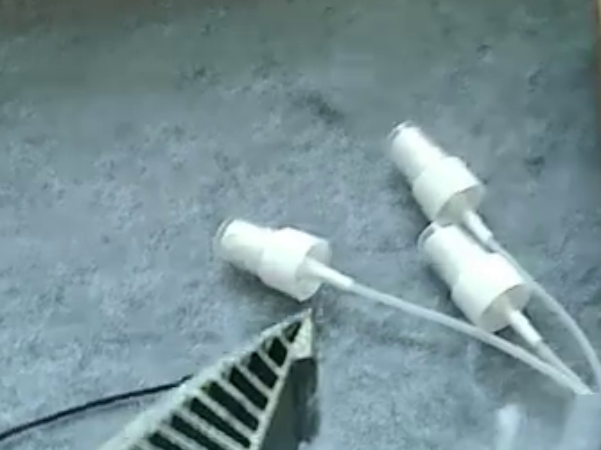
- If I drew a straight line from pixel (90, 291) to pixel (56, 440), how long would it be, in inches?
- 2.4 inches
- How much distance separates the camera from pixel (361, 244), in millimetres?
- 312 millimetres
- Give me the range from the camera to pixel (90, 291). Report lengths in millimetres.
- 332 millimetres
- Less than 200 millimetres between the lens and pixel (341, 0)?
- No
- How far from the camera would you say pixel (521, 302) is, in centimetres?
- 27.3 centimetres
